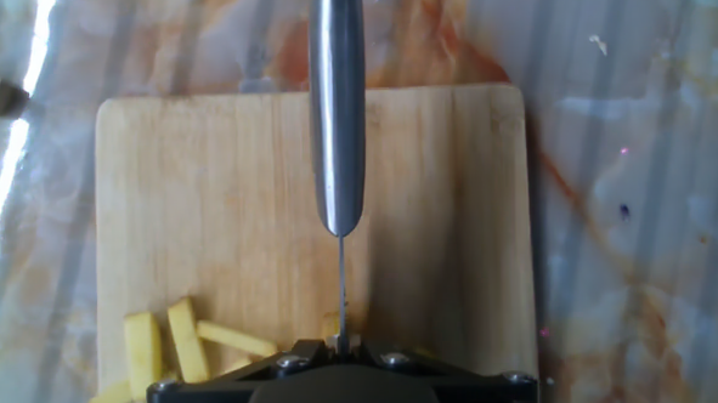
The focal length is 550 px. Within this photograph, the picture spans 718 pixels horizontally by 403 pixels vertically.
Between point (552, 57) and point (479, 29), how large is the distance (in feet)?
0.148

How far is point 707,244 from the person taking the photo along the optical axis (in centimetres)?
31.7

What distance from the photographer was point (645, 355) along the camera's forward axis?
315mm

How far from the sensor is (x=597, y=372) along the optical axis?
315 millimetres

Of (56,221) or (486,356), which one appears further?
(56,221)

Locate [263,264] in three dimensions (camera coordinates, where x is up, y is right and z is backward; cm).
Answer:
(-3.4, -5.2, -29.9)

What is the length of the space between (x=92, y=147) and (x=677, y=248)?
34.2 cm

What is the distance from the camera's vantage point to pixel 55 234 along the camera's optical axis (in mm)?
318

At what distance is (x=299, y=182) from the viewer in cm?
30.1

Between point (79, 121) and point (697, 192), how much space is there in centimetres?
36.0

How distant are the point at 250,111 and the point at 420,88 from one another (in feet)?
0.311

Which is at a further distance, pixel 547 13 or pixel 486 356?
pixel 547 13

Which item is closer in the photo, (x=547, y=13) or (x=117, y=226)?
(x=117, y=226)

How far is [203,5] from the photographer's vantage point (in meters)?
0.322

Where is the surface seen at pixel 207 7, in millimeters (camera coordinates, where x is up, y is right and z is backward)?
(114, -89, -322)

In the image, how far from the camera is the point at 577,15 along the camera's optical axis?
0.321 metres

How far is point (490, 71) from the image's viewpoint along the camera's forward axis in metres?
0.320

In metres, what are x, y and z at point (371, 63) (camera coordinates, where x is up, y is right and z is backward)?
(0.081, 0.007, -0.320)

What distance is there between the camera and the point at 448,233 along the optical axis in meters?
0.300

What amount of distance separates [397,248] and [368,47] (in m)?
0.118

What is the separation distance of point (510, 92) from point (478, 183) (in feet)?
0.175
